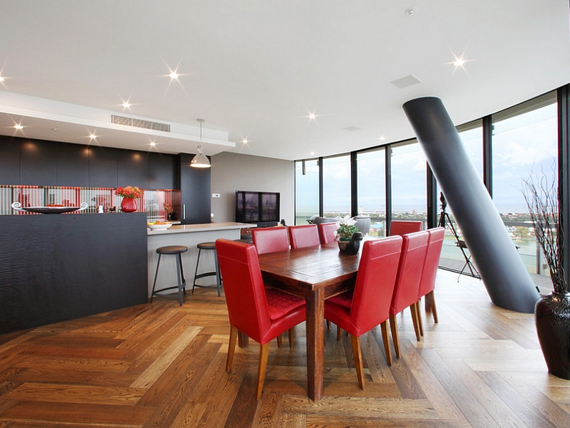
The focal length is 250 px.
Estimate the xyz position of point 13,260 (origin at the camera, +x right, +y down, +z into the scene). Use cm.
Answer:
(-267, 46, 258)

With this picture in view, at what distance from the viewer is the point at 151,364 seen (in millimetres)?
2031

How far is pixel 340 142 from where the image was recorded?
582cm

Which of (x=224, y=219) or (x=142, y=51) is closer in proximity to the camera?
(x=142, y=51)

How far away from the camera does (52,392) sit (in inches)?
68.6

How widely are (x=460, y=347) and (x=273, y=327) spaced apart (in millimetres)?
1762

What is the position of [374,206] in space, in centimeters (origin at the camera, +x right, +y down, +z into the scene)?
(227, -20, 624)

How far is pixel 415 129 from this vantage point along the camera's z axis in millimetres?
3524

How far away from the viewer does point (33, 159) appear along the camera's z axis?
459 cm

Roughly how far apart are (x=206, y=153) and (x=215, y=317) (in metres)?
4.05

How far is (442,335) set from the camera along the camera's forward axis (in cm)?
239

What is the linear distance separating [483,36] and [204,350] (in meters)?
3.65

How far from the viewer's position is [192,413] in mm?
1539

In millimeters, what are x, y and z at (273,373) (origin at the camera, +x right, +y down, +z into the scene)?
(-78, 1199, 1898)

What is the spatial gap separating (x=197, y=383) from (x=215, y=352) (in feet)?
1.29

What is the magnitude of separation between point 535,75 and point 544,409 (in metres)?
3.22

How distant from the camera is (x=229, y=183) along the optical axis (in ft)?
23.6

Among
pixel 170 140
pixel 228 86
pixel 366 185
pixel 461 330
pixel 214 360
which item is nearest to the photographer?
pixel 214 360

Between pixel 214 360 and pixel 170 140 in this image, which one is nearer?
pixel 214 360

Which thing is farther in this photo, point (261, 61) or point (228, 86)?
point (228, 86)

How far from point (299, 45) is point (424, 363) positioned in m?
2.93

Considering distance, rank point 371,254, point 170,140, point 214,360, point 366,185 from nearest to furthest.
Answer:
point 371,254
point 214,360
point 170,140
point 366,185

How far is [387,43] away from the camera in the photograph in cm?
224
